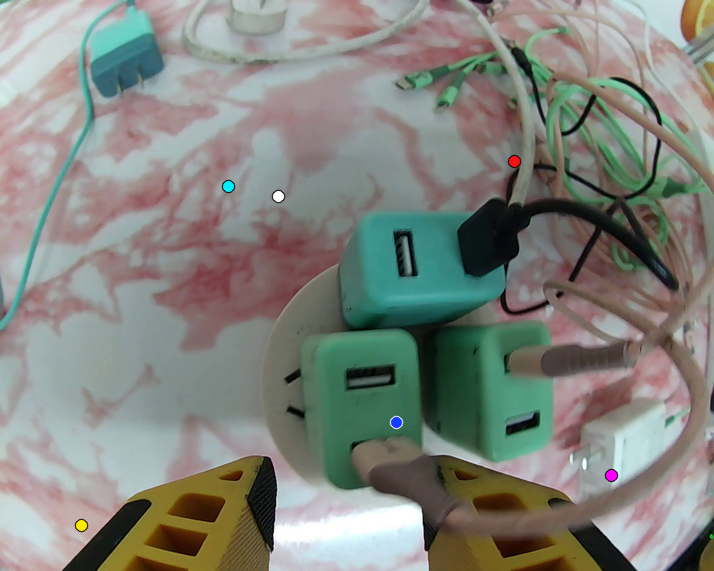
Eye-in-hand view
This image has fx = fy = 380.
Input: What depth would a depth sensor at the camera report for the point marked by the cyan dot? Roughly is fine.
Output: The point marked by the cyan dot sits about 166 millimetres away.
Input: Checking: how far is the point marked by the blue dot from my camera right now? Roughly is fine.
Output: It's about 87 millimetres away.
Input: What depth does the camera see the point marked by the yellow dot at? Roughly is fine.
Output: That's 128 millimetres.
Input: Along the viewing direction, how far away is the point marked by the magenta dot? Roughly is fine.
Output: Maybe 142 millimetres.
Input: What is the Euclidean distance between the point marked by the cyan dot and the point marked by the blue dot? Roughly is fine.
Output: They're about 131 millimetres apart.
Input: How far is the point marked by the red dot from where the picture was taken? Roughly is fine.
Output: Somewhere near 191 millimetres.
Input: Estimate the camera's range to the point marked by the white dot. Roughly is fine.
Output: I'd say 169 millimetres.
